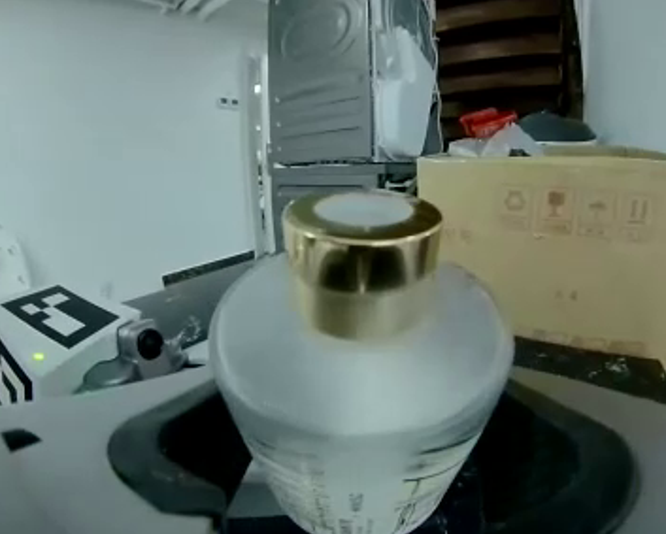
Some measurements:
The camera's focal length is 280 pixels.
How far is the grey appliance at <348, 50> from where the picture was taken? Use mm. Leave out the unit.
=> 721
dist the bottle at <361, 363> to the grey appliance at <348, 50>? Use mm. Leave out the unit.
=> 949
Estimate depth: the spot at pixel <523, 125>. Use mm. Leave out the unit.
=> 952
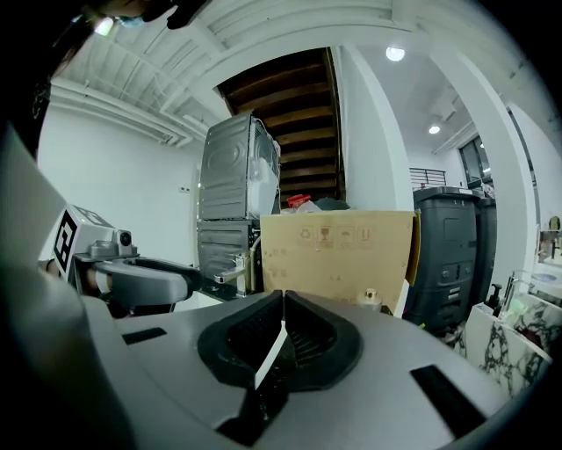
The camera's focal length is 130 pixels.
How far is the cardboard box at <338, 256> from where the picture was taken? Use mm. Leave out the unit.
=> 386
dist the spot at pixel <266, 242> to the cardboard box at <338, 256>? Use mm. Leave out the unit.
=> 246
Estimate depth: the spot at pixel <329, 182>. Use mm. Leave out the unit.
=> 2096
